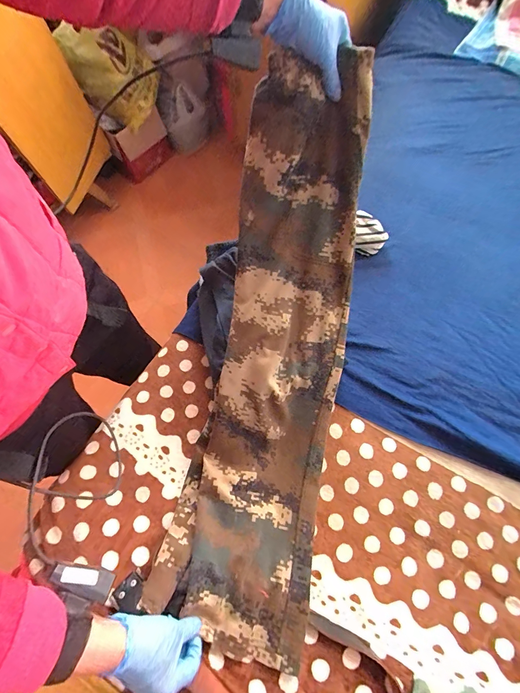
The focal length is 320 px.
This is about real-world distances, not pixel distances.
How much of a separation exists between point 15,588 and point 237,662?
345 mm

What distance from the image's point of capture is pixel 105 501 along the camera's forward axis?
557mm

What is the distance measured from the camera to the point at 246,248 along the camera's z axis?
0.551 metres

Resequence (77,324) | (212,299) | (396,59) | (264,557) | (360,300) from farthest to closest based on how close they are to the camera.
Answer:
1. (396,59)
2. (360,300)
3. (212,299)
4. (264,557)
5. (77,324)

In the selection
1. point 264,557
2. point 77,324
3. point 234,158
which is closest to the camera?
point 77,324

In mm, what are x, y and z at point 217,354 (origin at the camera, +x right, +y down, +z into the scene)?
(-81, 15, 610)

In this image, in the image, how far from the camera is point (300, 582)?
50.9 centimetres

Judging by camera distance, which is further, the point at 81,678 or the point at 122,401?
the point at 122,401

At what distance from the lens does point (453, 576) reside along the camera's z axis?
548 mm

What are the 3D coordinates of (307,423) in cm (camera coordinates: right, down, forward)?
(8.8, 14.1, 59.1)

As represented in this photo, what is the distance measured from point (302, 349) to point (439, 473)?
0.350 m

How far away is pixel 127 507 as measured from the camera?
55.7cm

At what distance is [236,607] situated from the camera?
1.570 feet

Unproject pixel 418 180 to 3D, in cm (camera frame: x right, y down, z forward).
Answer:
(45.3, -47.4, 91.4)

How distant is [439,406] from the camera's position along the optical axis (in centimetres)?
63.8

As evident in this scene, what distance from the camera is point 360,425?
632 mm

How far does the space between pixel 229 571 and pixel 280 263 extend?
0.494m

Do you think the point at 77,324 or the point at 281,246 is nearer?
the point at 77,324

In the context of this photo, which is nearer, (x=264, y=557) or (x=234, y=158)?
(x=264, y=557)

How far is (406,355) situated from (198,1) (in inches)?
25.05

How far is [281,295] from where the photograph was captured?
56.6cm

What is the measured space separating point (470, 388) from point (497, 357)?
0.302ft

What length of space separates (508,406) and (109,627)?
73.7 cm
